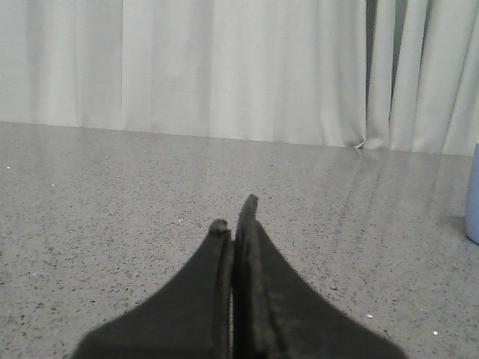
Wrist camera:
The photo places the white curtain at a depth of 30.4 inches.
